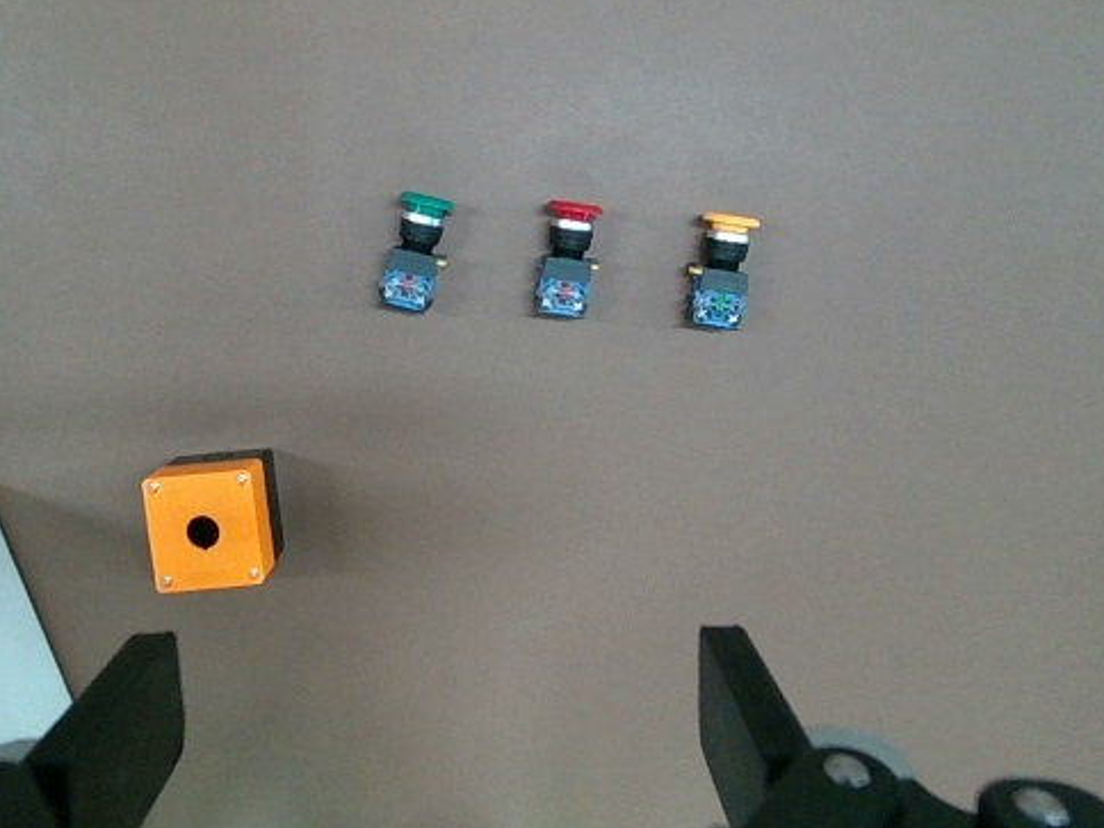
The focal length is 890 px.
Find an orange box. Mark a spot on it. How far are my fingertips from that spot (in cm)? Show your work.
Where the fingertips would meet: at (439, 644), depth ≈ 16.4 cm
Orange box: at (210, 507), depth ≈ 57.7 cm
Forward = object depth - fingertip depth = 57.7 - 16.4 = 41.3 cm
Right of the fingertips ≈ -17.7 cm
Down from the fingertips ≈ 6.1 cm
Total distance = √(forward² + right² + down²) = √(41.3² + (-17.7)² + 6.1²) = 45.3 cm
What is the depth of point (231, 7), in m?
0.606
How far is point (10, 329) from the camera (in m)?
0.625
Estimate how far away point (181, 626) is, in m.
0.648
